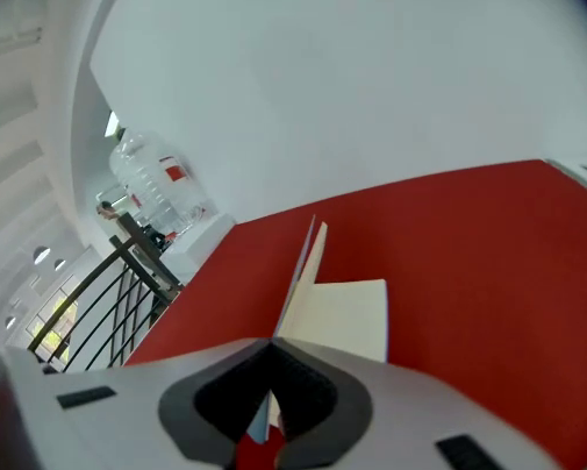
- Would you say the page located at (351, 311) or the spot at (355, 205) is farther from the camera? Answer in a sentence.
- Ranking the page located at (351, 311) and the spot at (355, 205) by depth, the farther comes out as the spot at (355, 205).
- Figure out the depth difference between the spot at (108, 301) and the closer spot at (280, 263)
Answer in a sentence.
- The extra depth of the spot at (108, 301) over the spot at (280, 263) is 57.9 inches.
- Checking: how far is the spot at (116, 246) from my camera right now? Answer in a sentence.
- The spot at (116, 246) appears at a camera distance of 83.8 inches.
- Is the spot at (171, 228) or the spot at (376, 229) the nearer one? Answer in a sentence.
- Between the spot at (171, 228) and the spot at (376, 229), the one that comes first in depth is the spot at (376, 229).
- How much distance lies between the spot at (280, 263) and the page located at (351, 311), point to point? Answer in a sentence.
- As the crow flies, the spot at (280, 263) to the page located at (351, 311) is 8.4 inches.
